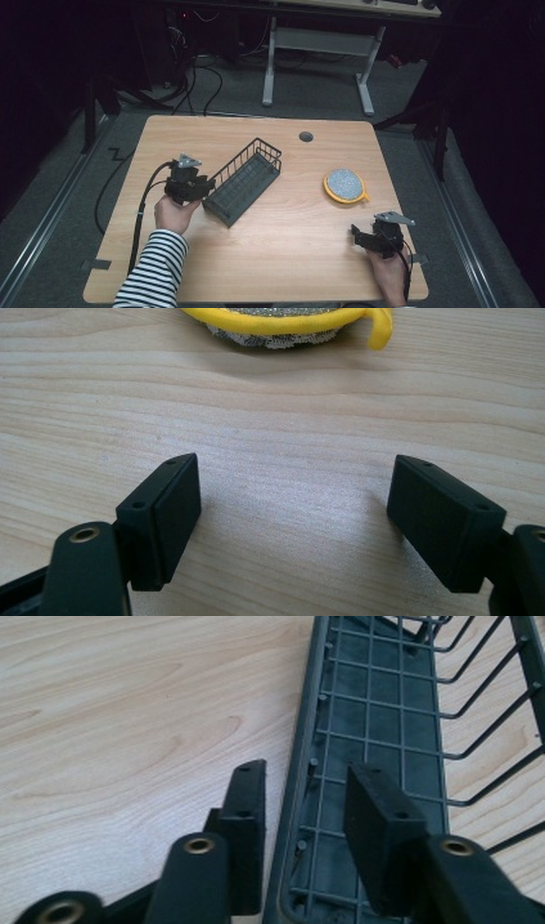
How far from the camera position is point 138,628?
27.7 centimetres

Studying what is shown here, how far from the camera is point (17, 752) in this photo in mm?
215

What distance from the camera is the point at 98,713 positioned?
0.234m

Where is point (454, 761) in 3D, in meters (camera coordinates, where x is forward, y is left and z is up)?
(0.243, -0.125, 0.006)

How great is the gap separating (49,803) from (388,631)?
0.272 metres

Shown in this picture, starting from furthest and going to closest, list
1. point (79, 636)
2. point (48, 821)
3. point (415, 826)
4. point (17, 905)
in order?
point (79, 636) > point (48, 821) > point (17, 905) > point (415, 826)

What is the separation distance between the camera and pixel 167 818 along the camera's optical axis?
0.203 metres

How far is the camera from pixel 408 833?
74mm

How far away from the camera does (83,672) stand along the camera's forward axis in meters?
0.250

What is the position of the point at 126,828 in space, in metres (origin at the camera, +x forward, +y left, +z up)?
(0.198, 0.081, -0.032)

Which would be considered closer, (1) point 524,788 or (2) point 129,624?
(1) point 524,788

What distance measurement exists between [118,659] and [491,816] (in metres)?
0.278

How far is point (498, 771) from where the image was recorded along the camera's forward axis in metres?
0.242

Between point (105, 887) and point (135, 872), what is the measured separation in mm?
16

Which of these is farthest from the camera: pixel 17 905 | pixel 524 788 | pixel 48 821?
pixel 524 788

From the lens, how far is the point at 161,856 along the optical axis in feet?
0.630

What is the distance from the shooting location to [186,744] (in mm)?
228

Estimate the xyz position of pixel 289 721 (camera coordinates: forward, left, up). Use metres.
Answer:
(0.244, -0.011, 0.033)

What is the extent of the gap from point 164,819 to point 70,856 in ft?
0.166

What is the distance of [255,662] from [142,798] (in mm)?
132

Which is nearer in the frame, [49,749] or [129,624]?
[49,749]

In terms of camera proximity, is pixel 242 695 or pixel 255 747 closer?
pixel 255 747

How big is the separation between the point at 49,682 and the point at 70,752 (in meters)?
0.063
